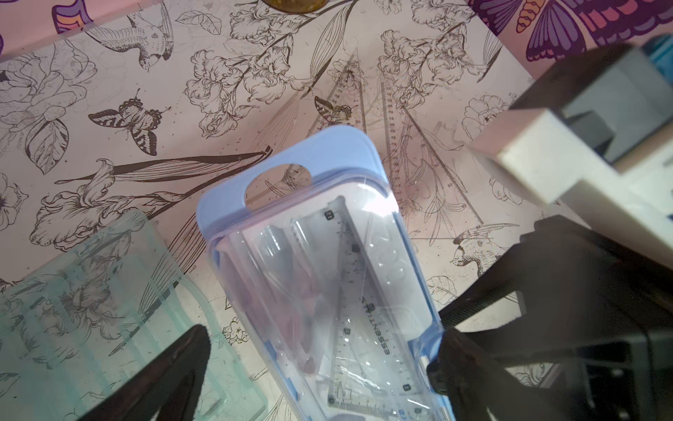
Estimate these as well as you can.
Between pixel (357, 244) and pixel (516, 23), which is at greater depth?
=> Pixel (516, 23).
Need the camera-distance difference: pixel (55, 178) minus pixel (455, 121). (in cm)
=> Approx. -9.7 centimetres.
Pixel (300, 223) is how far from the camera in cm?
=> Approx. 11.6 centimetres.
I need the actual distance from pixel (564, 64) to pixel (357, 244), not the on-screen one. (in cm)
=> Approx. 9.9 centimetres.
